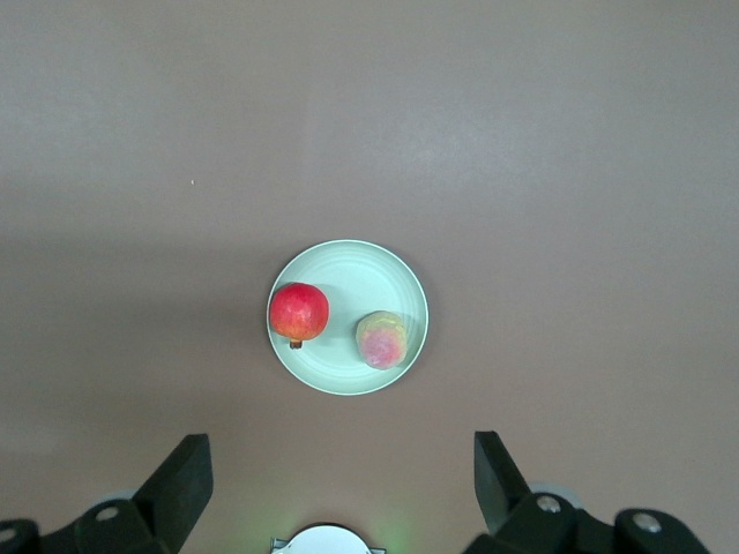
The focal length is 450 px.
Aligning the TCP with the red fruit @ <298, 306> requires a shift to the left.
In the gripper's forward direction, the gap from the tips to the mottled pink-and-green fruit @ <381, 331> measures 0.419 meters.
Laterally, the mottled pink-and-green fruit @ <381, 331> lies away from the gripper tips by 0.027 meters right.
Measured along the approach axis, the fingertips are short of the red fruit @ <298, 306> by 0.410 meters.
